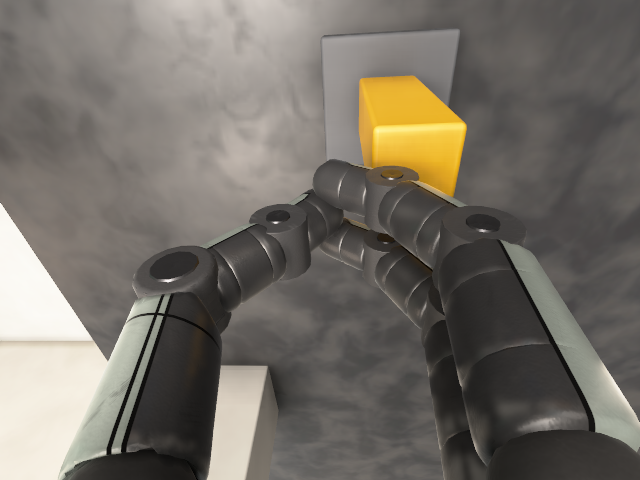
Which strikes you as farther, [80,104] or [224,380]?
[224,380]

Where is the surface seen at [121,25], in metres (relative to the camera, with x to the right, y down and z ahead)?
(-0.107, -0.115, 0.181)

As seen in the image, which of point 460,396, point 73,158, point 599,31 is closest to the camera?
point 460,396

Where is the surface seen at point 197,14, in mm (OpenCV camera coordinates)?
(-64, -118, 176)

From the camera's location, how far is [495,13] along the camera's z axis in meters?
0.170

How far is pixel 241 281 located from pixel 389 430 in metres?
0.410

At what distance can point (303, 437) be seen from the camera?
436 millimetres

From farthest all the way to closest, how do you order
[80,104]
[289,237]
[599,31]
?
[80,104], [599,31], [289,237]

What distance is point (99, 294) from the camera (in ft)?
0.986

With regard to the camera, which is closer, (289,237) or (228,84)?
(289,237)

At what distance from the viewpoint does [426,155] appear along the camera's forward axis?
0.366 feet

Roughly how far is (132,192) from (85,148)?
3.8cm

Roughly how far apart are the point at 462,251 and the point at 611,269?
0.896 feet

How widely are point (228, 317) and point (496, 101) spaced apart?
7.53 inches

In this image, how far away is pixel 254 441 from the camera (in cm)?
29.1

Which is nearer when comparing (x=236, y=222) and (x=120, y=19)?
(x=120, y=19)

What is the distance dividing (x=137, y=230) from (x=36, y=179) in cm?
7.3

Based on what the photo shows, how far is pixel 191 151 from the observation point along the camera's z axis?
0.220 m

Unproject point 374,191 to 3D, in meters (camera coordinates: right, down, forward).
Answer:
(0.016, -0.014, 0.098)

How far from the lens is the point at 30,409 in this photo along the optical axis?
130.8cm

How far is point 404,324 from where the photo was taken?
0.305 m

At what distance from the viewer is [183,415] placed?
0.056 metres

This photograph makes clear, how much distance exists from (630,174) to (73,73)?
1.140 feet
